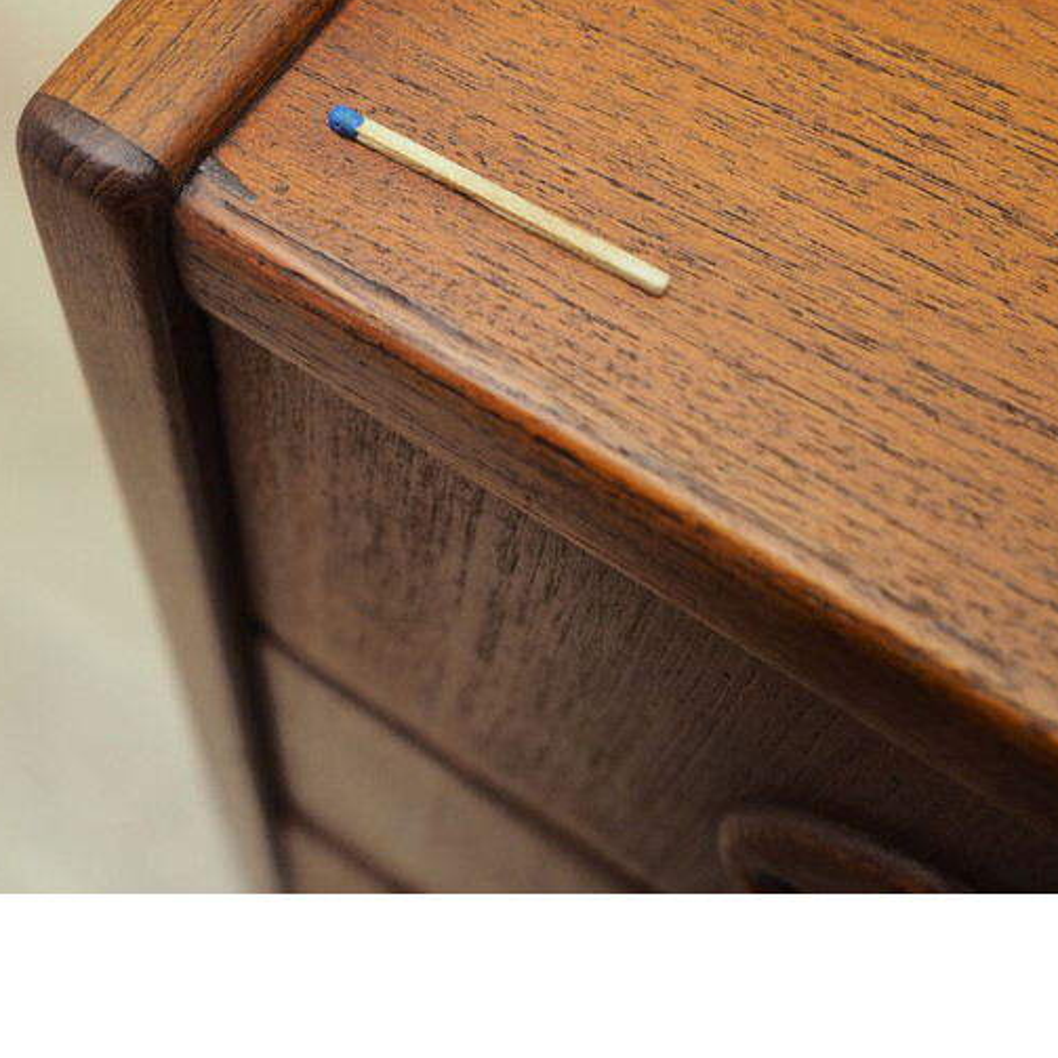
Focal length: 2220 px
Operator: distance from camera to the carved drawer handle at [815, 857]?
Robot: 29.0 cm
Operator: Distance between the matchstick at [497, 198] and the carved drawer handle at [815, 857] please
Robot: 10.0 cm
